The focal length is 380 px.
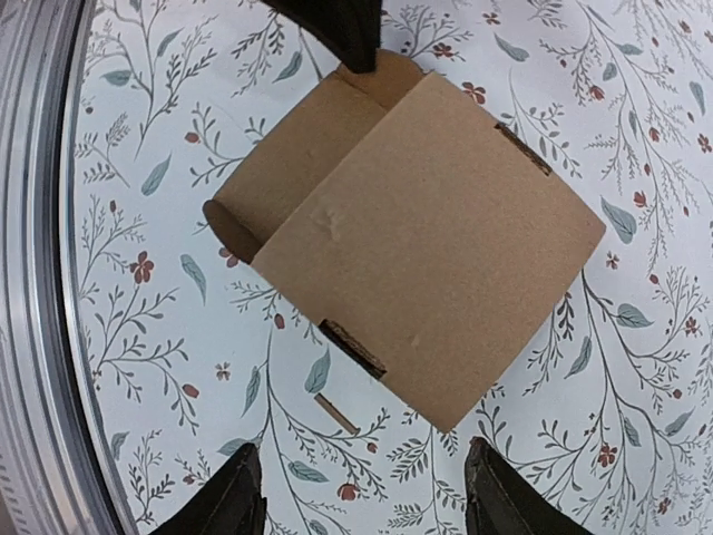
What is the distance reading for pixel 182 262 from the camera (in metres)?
0.21

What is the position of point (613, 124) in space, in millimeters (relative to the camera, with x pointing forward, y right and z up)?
(203, 171, 95)

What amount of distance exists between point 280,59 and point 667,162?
0.902ft

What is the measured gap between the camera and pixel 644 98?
0.20 meters

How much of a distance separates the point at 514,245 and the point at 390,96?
0.393 ft

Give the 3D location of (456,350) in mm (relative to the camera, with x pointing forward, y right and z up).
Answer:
(123, 33, -29)

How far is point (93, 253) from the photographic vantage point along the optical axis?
0.21m

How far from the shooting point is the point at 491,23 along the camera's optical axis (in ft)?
0.69

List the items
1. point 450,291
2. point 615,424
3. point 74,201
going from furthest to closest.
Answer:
point 74,201 > point 615,424 > point 450,291

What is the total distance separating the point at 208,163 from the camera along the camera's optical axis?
21.1 centimetres

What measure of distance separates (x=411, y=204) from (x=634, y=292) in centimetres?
17.1

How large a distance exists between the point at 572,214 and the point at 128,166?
25.1cm

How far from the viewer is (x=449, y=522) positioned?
189 mm

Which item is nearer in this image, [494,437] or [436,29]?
[494,437]

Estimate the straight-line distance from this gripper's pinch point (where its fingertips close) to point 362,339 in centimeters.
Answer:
4.4

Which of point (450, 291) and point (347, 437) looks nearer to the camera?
point (450, 291)

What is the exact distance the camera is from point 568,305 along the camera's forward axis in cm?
19.6

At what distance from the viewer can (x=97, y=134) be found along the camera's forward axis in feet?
0.71

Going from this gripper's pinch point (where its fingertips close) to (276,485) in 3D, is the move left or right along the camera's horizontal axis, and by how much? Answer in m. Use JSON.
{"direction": "left", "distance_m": 0.049}

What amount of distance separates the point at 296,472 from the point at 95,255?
0.19 m

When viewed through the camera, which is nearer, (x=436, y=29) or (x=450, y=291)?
(x=450, y=291)

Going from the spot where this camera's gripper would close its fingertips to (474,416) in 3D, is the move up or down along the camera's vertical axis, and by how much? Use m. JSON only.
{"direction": "down", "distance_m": 0.031}

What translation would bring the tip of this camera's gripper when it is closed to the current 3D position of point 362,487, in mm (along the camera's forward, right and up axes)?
(100, 1, -75)

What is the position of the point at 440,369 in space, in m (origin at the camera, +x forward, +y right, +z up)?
(0.123, 0.028, -0.035)

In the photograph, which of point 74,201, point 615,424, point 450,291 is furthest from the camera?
point 74,201

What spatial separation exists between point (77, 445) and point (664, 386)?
416mm

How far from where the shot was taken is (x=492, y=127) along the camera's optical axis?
132 mm
